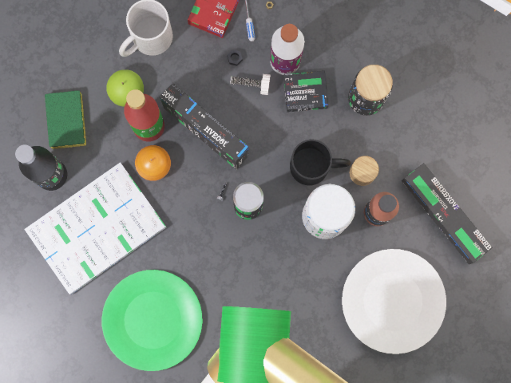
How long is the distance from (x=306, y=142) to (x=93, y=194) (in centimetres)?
40.4

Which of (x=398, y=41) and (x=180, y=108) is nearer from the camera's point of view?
(x=180, y=108)

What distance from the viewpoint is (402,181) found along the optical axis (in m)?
1.89

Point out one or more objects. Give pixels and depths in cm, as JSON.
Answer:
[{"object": "cylinder", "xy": [364, 171], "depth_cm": 185.2}, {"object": "jar", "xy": [370, 89], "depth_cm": 178.7}]

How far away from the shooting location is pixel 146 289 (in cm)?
185.9

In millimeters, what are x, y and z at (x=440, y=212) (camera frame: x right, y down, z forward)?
(337, 39, 1849)

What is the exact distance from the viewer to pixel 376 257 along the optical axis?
1861mm

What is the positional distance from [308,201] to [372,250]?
195 millimetres

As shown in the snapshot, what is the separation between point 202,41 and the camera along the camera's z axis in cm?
192.9

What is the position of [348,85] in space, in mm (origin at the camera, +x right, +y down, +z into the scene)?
(176, -200, 1920)

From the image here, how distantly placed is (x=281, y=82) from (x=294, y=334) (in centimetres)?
47.3

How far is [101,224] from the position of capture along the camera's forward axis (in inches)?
73.21

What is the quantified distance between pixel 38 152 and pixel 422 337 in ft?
2.49

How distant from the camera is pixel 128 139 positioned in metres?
1.90

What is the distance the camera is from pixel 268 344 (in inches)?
58.51

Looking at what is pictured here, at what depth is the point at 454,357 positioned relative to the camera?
185.4 centimetres
